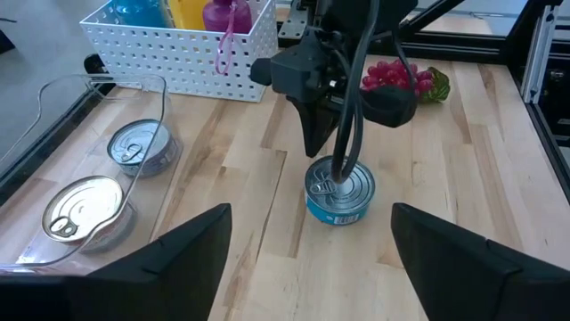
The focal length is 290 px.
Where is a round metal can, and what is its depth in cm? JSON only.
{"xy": [337, 201], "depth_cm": 33.1}
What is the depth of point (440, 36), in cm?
56.9
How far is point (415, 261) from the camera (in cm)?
9.0
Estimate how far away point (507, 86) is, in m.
0.501
